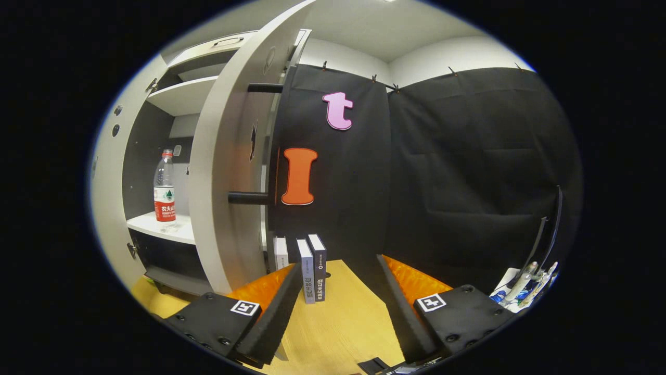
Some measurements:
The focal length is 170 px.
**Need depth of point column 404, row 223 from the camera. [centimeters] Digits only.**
95.2

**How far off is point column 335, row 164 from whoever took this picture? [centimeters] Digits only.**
90.5

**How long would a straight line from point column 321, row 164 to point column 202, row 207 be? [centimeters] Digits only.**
81.8

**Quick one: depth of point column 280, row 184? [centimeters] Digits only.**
81.3

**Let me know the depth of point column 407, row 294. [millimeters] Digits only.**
78

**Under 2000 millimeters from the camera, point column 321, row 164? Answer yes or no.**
yes

